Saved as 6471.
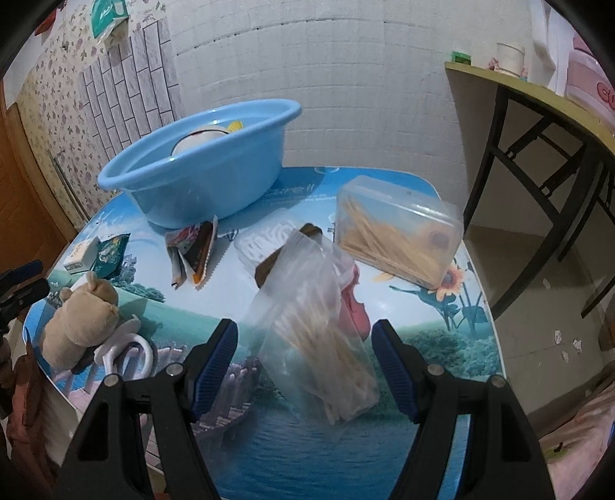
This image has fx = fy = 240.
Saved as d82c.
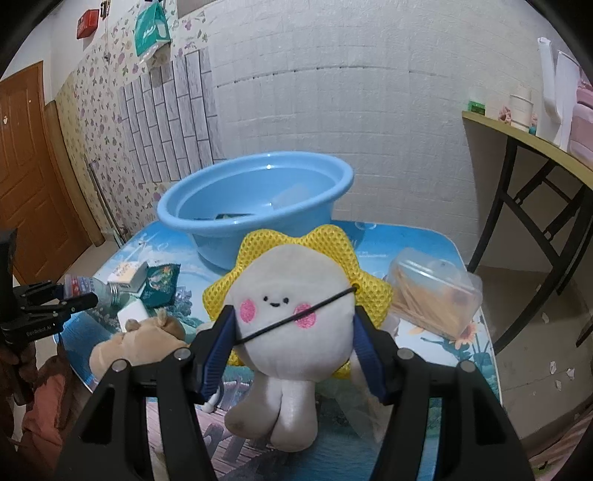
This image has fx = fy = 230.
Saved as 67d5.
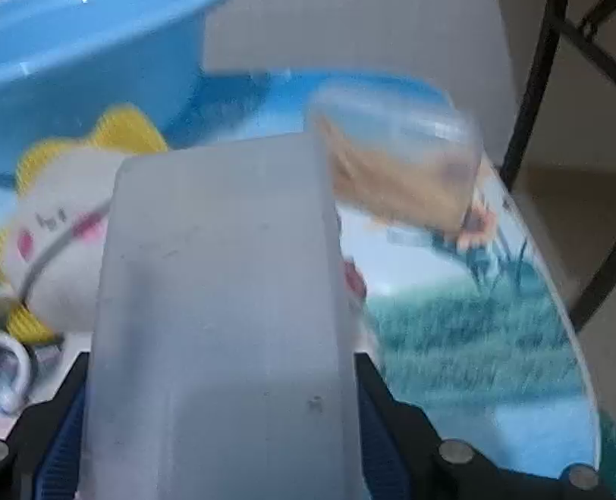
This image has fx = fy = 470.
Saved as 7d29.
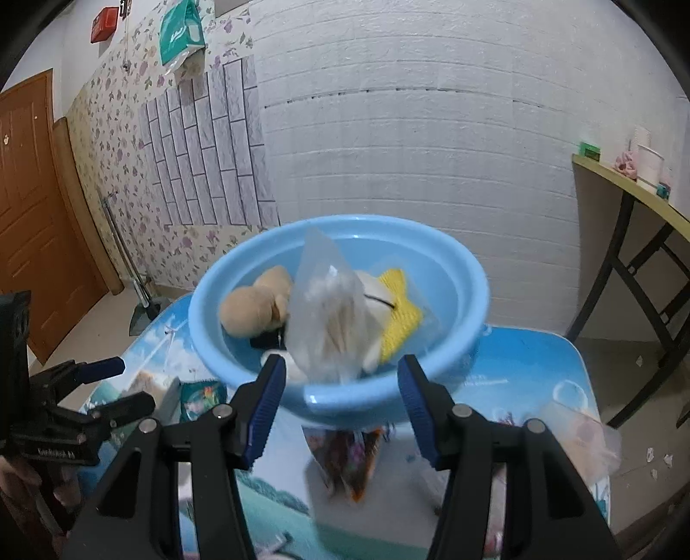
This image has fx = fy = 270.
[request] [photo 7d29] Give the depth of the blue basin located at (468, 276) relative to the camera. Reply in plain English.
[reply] The photo places the blue basin located at (468, 276) at a depth of 0.204 m.
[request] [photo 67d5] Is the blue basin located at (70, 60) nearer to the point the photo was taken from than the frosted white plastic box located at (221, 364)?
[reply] nope
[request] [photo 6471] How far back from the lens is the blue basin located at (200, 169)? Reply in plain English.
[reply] The photo places the blue basin located at (200, 169) at a depth of 0.170 m.
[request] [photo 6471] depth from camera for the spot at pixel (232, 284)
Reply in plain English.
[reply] Looking through the camera, the spot at pixel (232, 284) is about 0.180 m away.
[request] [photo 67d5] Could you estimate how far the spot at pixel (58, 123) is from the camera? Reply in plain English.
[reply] From where the picture was taken, the spot at pixel (58, 123) is about 0.227 m away.
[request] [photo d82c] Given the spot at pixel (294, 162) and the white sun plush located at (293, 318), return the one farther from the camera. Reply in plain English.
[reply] Out of the spot at pixel (294, 162) and the white sun plush located at (293, 318), the one further from the camera is the spot at pixel (294, 162).
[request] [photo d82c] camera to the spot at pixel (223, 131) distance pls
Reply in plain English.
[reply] The spot at pixel (223, 131) is at a depth of 0.778 m.
